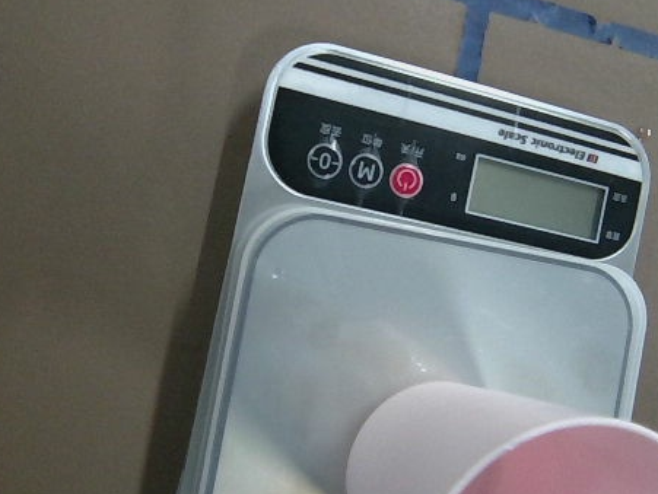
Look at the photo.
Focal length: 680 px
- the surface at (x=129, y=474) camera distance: 23 cm
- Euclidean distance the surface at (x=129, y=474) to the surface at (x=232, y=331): 7 cm
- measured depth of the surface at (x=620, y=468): 16 cm
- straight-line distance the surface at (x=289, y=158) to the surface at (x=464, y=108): 6 cm
